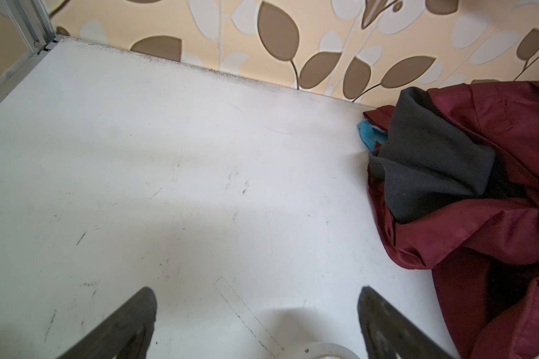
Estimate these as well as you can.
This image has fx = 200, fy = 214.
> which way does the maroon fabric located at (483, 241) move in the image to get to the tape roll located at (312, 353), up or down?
down
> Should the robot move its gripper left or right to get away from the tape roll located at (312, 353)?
left
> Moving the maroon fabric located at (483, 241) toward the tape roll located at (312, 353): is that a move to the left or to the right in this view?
left
